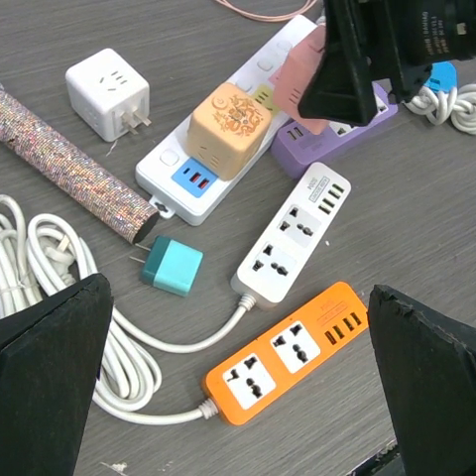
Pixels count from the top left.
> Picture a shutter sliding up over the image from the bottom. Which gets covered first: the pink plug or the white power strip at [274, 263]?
the white power strip
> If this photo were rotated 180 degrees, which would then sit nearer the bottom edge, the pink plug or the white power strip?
the pink plug
